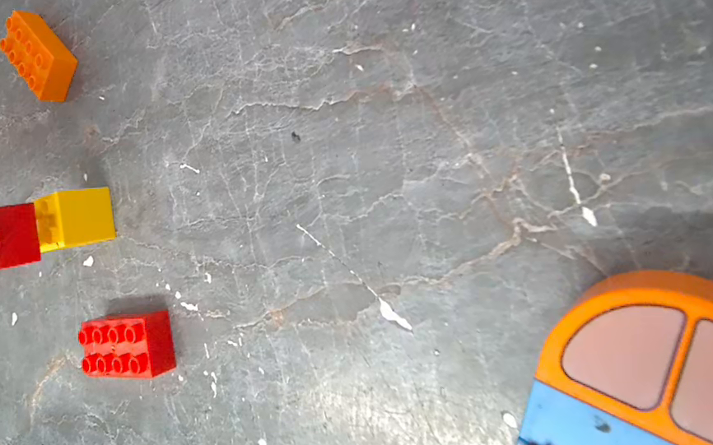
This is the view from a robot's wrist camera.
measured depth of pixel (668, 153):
20 cm
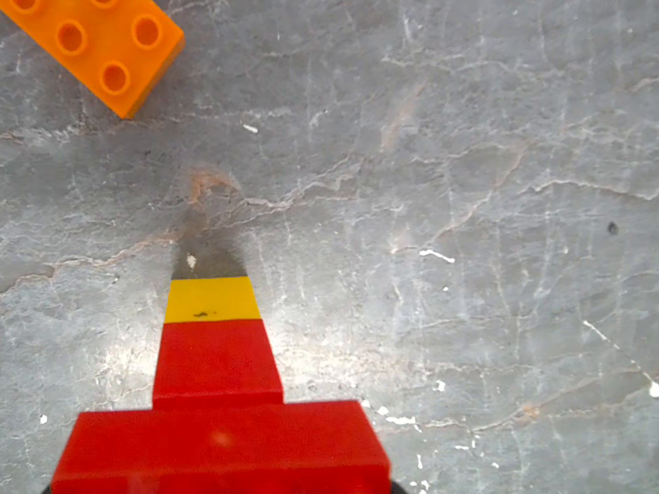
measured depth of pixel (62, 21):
11 cm
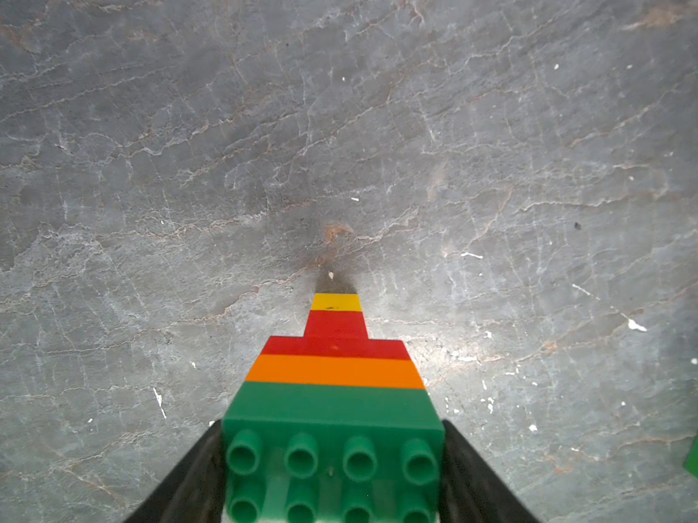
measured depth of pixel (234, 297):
21 cm
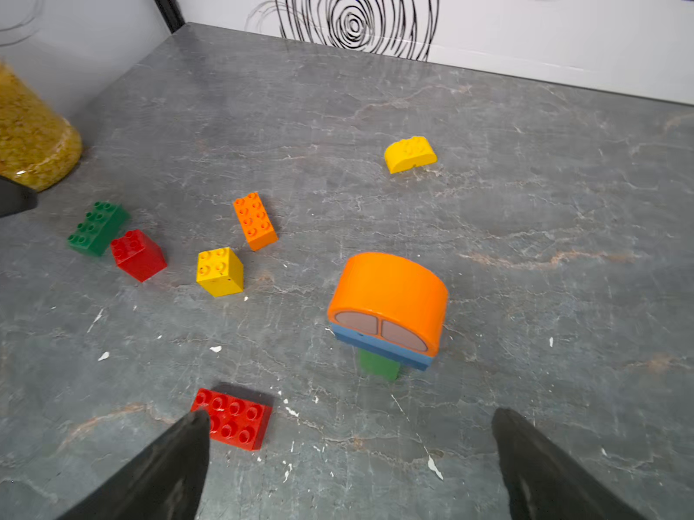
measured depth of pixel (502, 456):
9 cm
